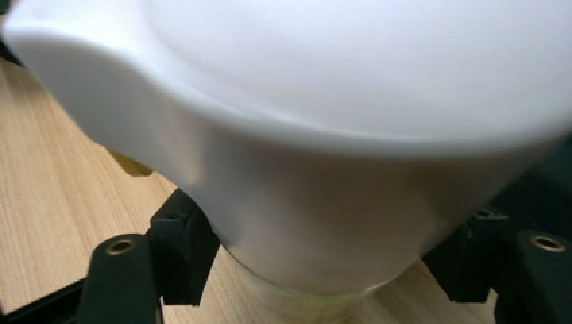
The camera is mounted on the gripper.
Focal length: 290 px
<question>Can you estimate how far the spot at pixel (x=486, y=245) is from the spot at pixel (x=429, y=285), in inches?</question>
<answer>about 3.9 inches</answer>
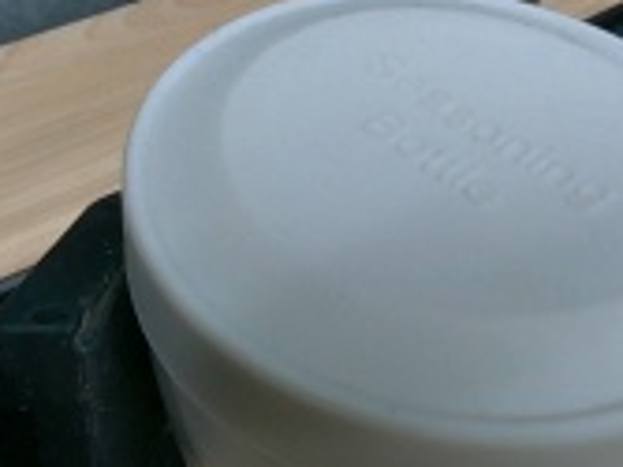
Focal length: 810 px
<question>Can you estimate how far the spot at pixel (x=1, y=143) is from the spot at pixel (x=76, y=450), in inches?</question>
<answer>about 10.7 inches</answer>
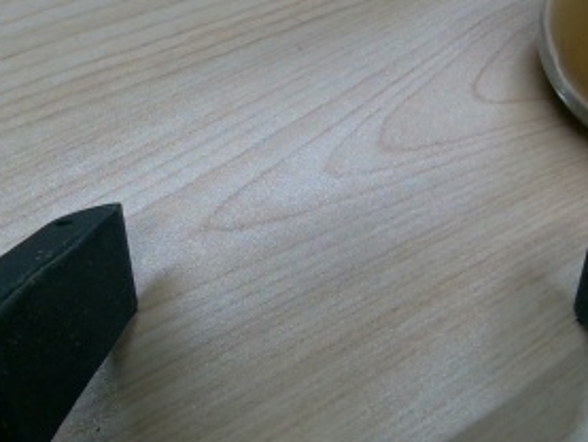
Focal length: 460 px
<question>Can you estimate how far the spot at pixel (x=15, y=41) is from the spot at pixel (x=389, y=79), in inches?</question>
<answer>about 4.1 inches</answer>
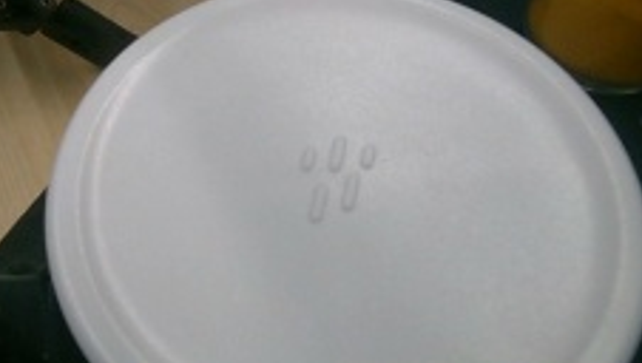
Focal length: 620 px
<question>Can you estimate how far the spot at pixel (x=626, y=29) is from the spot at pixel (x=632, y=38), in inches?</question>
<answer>about 0.2 inches</answer>
